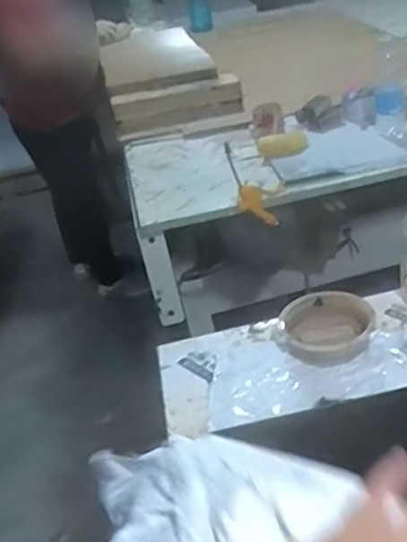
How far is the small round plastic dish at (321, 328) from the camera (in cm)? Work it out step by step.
Opposite edges: (279, 318), (376, 318)
Real size ≈ 13.0 cm
Apparent size = 376 - 279 = 97 px
Focal length ≈ 620 px
Distance from the camera = focal length · real size / apparent size = 620 · 13.0 / 97 = 83.1 cm
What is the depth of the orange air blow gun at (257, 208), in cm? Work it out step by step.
Opposite edges: (236, 200), (279, 223)
Real size ≈ 9.3 cm
Apparent size = √((279 - 236)² + (223 - 200)²) = 49 px
Distance from the camera = focal length · real size / apparent size = 620 · 9.3 / 49 = 117.7 cm
